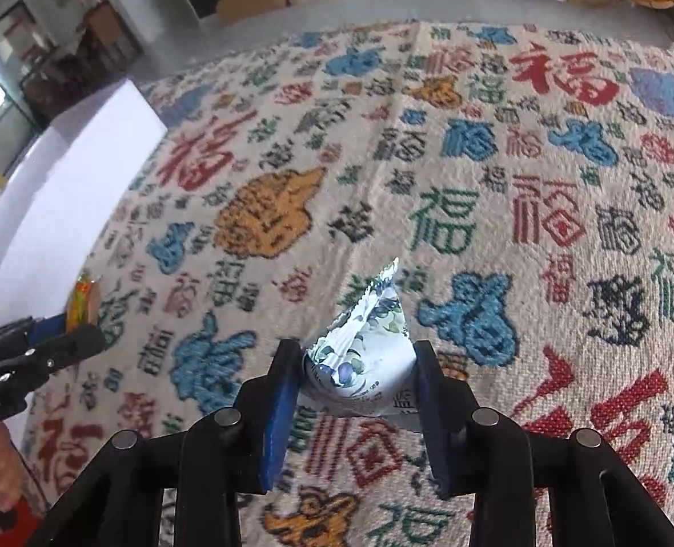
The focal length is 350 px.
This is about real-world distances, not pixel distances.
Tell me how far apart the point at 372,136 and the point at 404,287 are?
0.492ft

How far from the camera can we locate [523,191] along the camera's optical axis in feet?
0.728

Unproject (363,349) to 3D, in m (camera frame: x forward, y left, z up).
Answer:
(0.111, -0.008, -0.024)

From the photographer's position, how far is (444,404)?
0.272ft

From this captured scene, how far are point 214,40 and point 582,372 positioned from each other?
302.6 centimetres

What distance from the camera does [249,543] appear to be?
16.4cm

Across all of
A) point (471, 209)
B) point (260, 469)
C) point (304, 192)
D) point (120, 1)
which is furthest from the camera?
point (120, 1)

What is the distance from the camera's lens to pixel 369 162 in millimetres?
277

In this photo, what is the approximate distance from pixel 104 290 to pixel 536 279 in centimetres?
38.7

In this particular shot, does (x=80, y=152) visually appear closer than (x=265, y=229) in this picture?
No

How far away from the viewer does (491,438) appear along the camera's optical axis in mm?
68

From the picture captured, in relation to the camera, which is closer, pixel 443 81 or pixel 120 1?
pixel 443 81

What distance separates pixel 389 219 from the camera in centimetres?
24.5

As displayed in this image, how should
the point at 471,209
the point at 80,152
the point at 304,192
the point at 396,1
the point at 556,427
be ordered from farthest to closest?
1. the point at 396,1
2. the point at 80,152
3. the point at 304,192
4. the point at 471,209
5. the point at 556,427

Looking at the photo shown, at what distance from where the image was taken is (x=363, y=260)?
235 mm

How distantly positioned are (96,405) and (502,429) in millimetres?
323

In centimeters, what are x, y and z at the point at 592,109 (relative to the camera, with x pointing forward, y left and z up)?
(23.6, -23.4, 15.0)

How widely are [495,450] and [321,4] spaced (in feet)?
8.838

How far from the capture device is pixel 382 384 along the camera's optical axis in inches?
4.27

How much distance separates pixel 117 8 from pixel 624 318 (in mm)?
4837

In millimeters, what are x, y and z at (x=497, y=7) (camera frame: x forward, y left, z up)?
(1328, -839, 1405)

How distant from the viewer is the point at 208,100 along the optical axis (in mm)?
442
